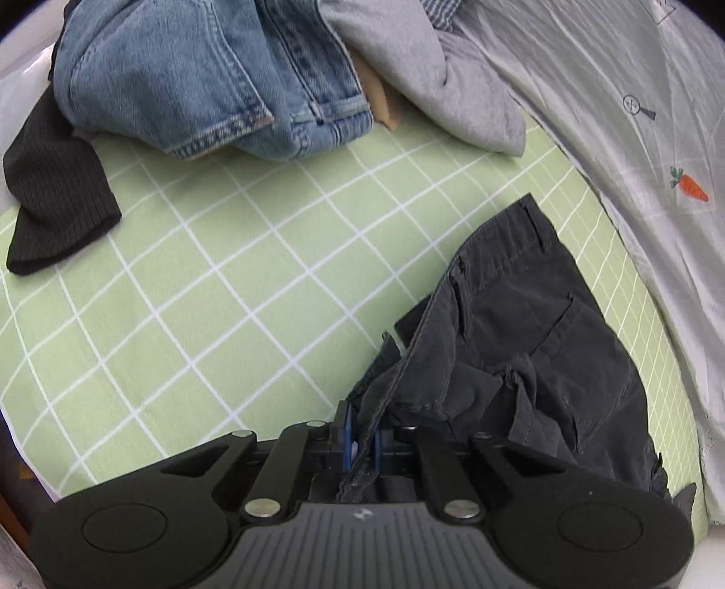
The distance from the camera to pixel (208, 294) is 192 millimeters.
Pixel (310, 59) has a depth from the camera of 178 millimeters.
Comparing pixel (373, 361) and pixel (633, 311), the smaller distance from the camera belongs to pixel (373, 361).
